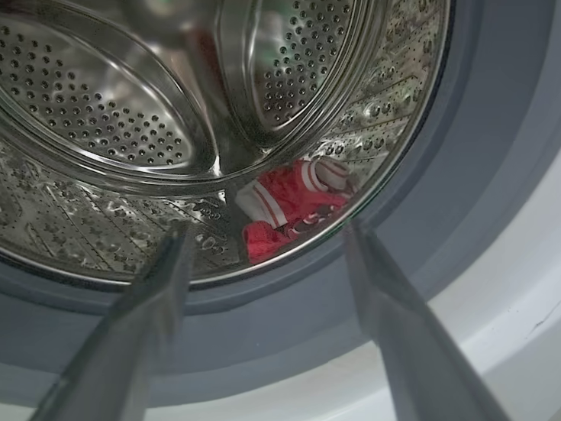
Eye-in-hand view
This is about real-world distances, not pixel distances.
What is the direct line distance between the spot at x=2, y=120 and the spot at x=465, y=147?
roughly 20.2 inches
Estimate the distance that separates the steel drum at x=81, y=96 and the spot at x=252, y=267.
Approximately 13.9 inches.
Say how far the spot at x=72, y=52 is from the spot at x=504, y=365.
Around 20.8 inches.
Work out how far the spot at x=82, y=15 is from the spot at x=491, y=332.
Approximately 19.7 inches.
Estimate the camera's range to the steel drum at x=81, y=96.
18.8 inches.
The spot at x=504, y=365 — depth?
Close to 10.0 inches.
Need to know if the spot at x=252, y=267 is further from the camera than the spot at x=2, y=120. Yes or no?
no
